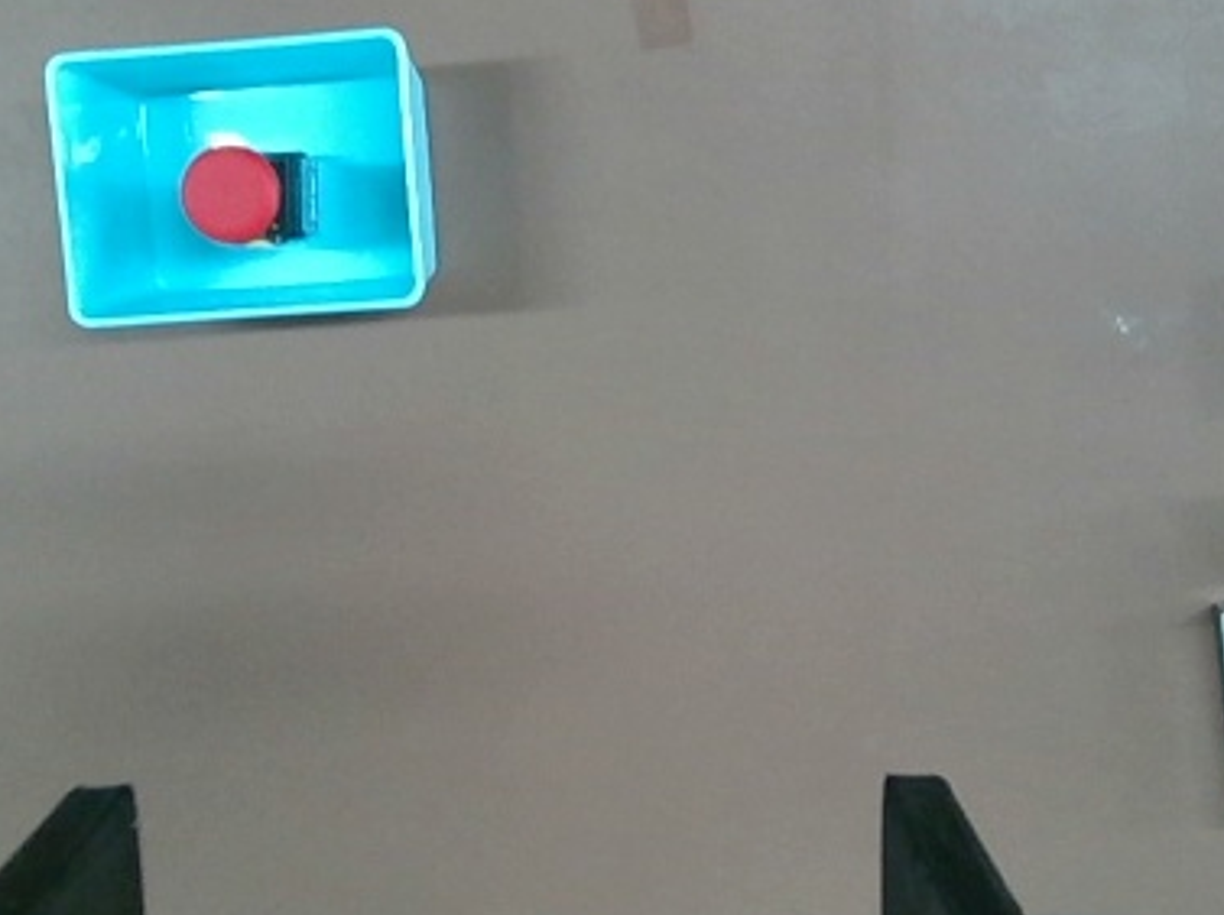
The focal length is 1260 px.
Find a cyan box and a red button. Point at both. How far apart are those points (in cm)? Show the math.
Cyan box: at (69, 206), depth ≈ 50.4 cm
Red button: at (228, 196), depth ≈ 48.4 cm
Difference across the image ≈ 7.0 cm
Depth difference = 50.4 - 48.4 = 2.0 cm
Distance = √(difference across the image² + depth difference²) = √(7.0² + 2.0²) = 7.3 cm
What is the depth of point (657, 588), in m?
0.574
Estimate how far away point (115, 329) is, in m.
0.574
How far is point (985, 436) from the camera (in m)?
0.561
